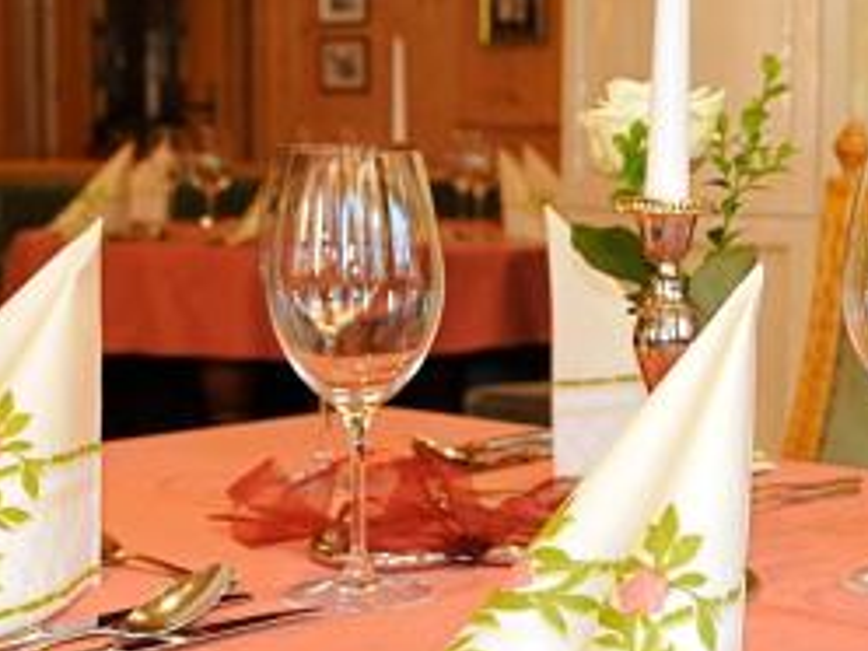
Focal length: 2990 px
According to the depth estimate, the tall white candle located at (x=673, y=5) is 1.31 m from the camera.
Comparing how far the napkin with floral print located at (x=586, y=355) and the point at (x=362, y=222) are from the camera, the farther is the napkin with floral print located at (x=586, y=355).
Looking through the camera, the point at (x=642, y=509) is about 1.14 m away.
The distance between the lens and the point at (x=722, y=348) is 1.17 m.
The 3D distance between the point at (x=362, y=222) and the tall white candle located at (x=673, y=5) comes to 0.20 m.
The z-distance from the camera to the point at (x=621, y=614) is 1.11 m.
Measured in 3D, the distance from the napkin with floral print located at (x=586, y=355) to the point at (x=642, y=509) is 0.52 m.
